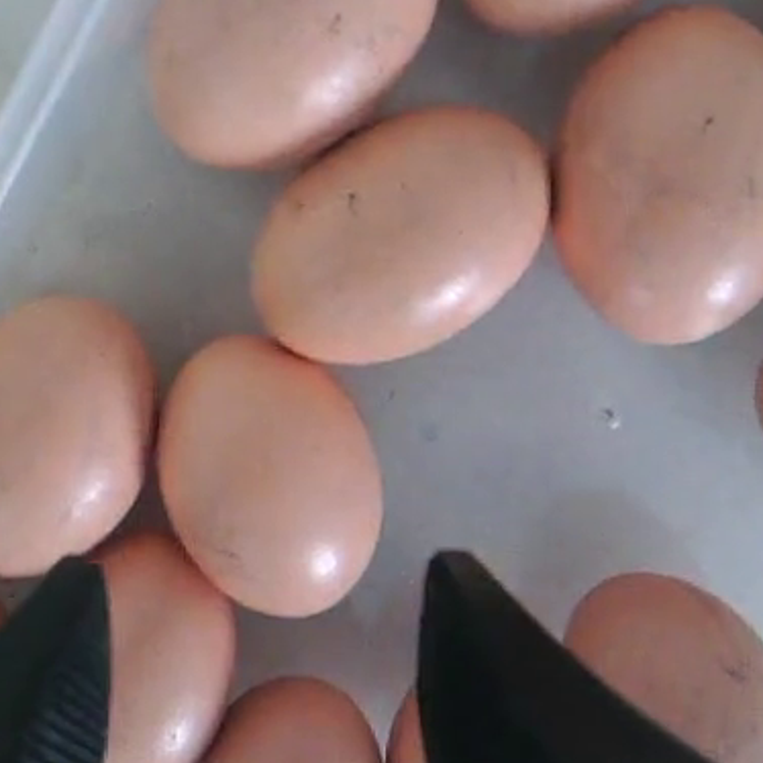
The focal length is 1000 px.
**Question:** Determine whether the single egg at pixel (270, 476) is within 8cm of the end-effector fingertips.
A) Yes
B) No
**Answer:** A

